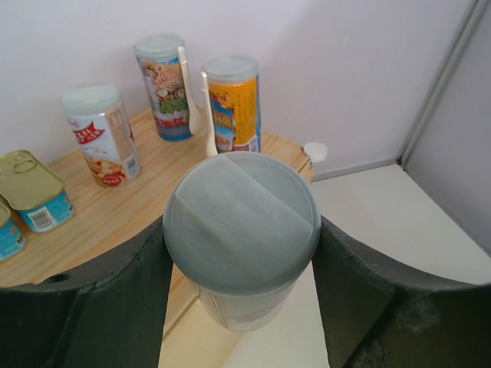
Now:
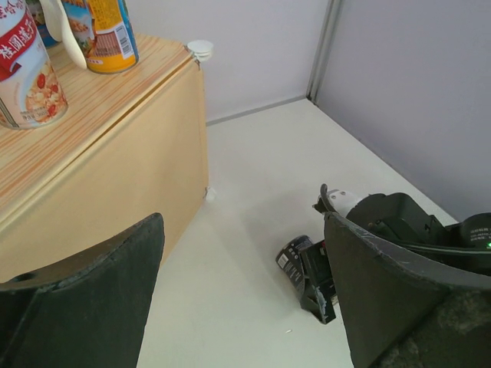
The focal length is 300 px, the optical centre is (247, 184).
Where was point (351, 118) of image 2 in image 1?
[446, 192]
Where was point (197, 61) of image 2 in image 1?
[310, 162]
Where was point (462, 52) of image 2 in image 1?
out of view
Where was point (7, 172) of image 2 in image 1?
hidden
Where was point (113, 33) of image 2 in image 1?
[247, 145]
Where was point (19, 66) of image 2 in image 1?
hidden
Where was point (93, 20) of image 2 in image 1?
[235, 137]
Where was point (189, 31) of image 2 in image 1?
[293, 105]
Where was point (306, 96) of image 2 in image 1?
[396, 160]
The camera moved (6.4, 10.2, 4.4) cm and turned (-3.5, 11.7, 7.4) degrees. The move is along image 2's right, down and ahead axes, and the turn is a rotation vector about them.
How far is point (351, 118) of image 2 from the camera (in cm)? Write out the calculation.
In image 1: (446, 192)
Lens distortion: small
Corrected for the turn = (446, 192) rotated by (3.5, -11.7, -7.4) degrees = (366, 154)
Disparity in y = 154 - 118 = 36 px
Pixels from centre = 154 - 184 = -30 px
Depth = (focal length * move down - pixels from centre * move ahead) / disparity = (300 * 10.2 - (-30) * 4.4) / 36 = (3060 - (-132)) / 36 = 3192 / 36 = 88.7 cm
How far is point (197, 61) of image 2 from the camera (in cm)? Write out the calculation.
In image 1: (310, 162)
Lens distortion: small
Corrected for the turn = (310, 162) rotated by (3.5, -11.7, -7.4) degrees = (244, 140)
Disparity in y = 140 - 61 = 79 px
Pixels from centre = 140 - 184 = -44 px
Depth = (focal length * move down - pixels from centre * move ahead) / disparity = (300 * 10.2 - (-44) * 4.4) / 79 = (3060 - (-193.6)) / 79 = 3253.6 / 79 = 41.2 cm
